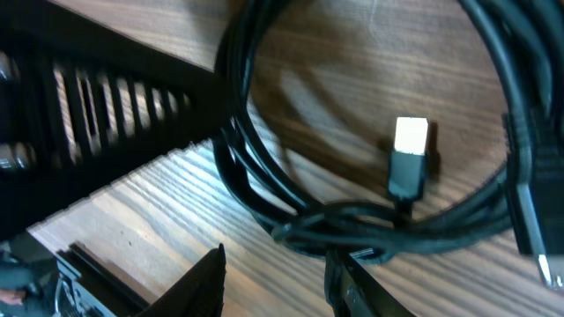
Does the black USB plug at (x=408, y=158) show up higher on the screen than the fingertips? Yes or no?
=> Yes.
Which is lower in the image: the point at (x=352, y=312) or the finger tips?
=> The point at (x=352, y=312) is lower in the image.
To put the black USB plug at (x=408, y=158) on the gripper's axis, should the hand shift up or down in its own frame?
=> It's up.
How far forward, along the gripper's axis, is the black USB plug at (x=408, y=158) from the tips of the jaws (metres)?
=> I'd say 0.030 m.
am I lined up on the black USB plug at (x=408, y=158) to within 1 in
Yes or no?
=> no
